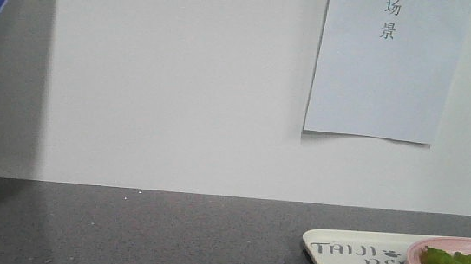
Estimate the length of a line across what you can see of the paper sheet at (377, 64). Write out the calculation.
True size ≈ 20.9 cm
Edge pixels: (317, 58), (453, 72)
Apparent size = √((453 − 317)² + (72 − 58)²) = 137 px
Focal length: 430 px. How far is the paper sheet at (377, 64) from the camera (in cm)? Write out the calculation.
Depth = focal length × true size / apparent size = 430 × 20.9 / 137 = 65.6 cm
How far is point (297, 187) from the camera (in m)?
0.700
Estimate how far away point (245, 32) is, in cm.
62.6
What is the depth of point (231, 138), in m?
0.672
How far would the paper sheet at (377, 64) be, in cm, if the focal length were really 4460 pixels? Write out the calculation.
Depth = focal length × true size / apparent size = 4460 × 20.9 / 137 = 680.4 cm
